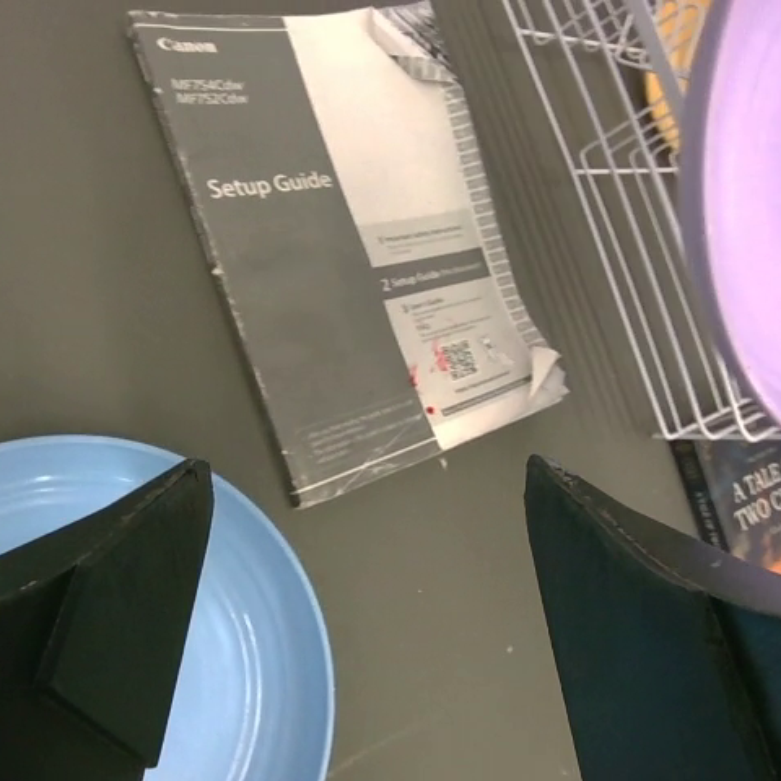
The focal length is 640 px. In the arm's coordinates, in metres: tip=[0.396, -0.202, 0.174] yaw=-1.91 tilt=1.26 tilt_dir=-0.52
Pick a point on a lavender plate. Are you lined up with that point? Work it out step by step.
Lavender plate: pixel (778, 126)
Spot straight below the gripper: (194, 538)
Offset right in the picture: about 0.120 m
Offset up in the picture: about 0.113 m
Picture right, in the arm's axes = (cos(yaw), sin(yaw)) = (cos(-1.91), sin(-1.91)) = (-0.333, -0.943)
Picture up, in the arm's axes = (-sin(yaw), cos(yaw)) = (0.943, -0.333)
Move = offset right * picture right + offset up * picture up = 0.120 * (-0.333, -0.943) + 0.113 * (0.943, -0.333) = (0.067, -0.151) m
Goal = tip + move = (0.396, -0.202) + (0.067, -0.151) = (0.463, -0.353) m
Length of the move = sqrt(0.067^2 + (-0.151)^2) = 0.165 m
Lined up (within 0.02 m)? 0.165 >= 0.02, so no
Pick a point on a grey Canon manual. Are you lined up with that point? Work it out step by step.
Grey Canon manual: pixel (322, 139)
Spot straight below the gripper: (194, 538)
Offset right in the picture: about 0.046 m
Offset up in the picture: about 0.216 m
Picture right, in the arm's axes = (cos(yaw), sin(yaw)) = (cos(-1.91), sin(-1.91)) = (-0.333, -0.943)
Picture up, in the arm's axes = (-sin(yaw), cos(yaw)) = (0.943, -0.333)
Move = offset right * picture right + offset up * picture up = 0.046 * (-0.333, -0.943) + 0.216 * (0.943, -0.333) = (0.188, -0.115) m
Goal = tip + move = (0.396, -0.202) + (0.188, -0.115) = (0.584, -0.317) m
Length of the move = sqrt(0.188^2 + (-0.115)^2) = 0.220 m
Lined up (within 0.02 m)? 0.220 >= 0.02, so no
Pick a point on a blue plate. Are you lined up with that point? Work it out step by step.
Blue plate: pixel (253, 706)
Spot straight below the gripper: (194, 538)
Offset right in the picture: about 0.027 m
Offset up in the picture: about -0.067 m
Picture right, in the arm's axes = (cos(yaw), sin(yaw)) = (cos(-1.91), sin(-1.91)) = (-0.333, -0.943)
Picture up, in the arm's axes = (-sin(yaw), cos(yaw)) = (0.943, -0.333)
Move = offset right * picture right + offset up * picture up = 0.027 * (-0.333, -0.943) + (-0.067) * (0.943, -0.333) = (-0.072, -0.003) m
Goal = tip + move = (0.396, -0.202) + (-0.072, -0.003) = (0.324, -0.205) m
Length of the move = sqrt((-0.072)^2 + (-0.003)^2) = 0.072 m
Lined up (within 0.02 m)? 0.072 >= 0.02, so no
